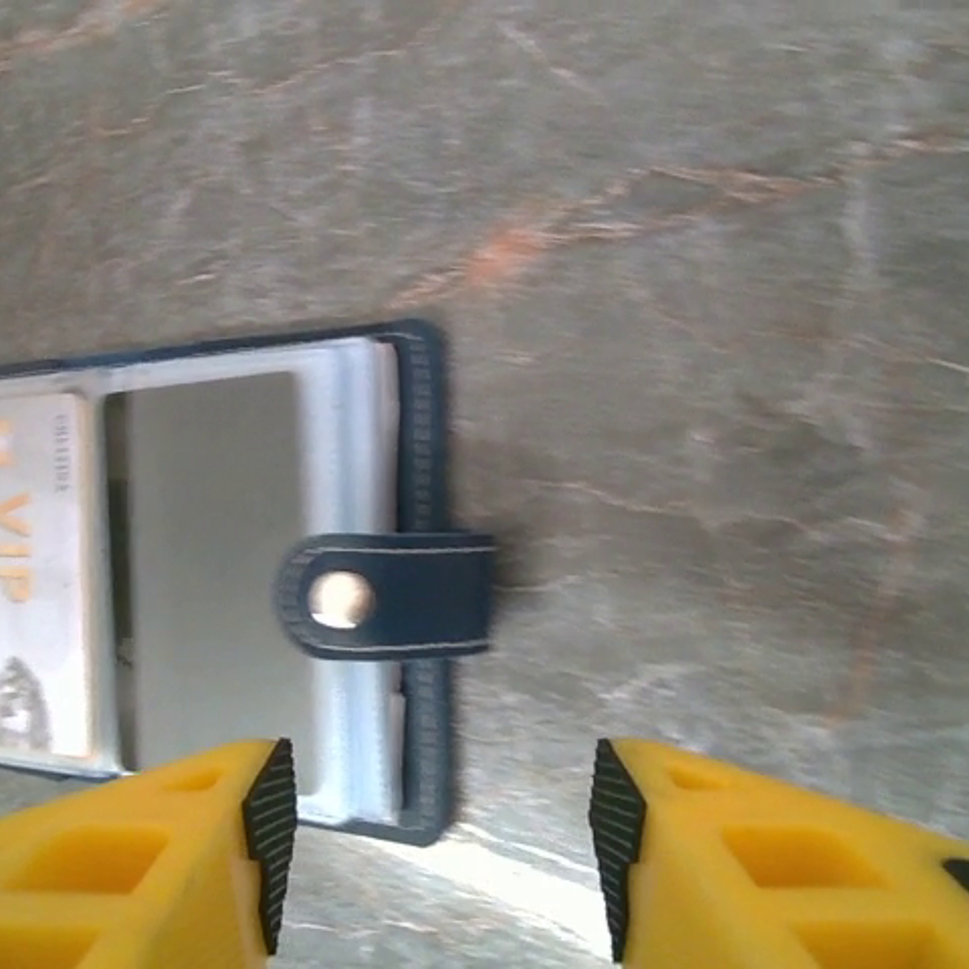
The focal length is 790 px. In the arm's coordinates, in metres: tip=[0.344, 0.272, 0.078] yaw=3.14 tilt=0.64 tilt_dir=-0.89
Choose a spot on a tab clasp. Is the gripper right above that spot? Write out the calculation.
Tab clasp: pixel (392, 596)
Going straight down, the gripper lands at: (576, 674)
Gap right in the image ≈ -0.024 m
Gap up in the image ≈ 0.016 m
Image right, in the arm's axes = (cos(yaw), sin(yaw)) = (cos(3.14), sin(3.14)) = (-1.000, 0.002)
Image up, in the arm's axes = (-sin(yaw), cos(yaw)) = (-0.002, -1.000)
Move = gap right · image right + gap up · image up = -0.024 · (-1.000, 0.002) + 0.016 · (-0.002, -1.000) = (0.024, -0.016) m
New position = tip + move = (0.344, 0.272) + (0.024, -0.016) = (0.368, 0.256) m
Distance to move = √(0.024² + (-0.016)²) = 0.029 m
Lined up (within 0.02 m)? 0.029 ≥ 0.02, so no
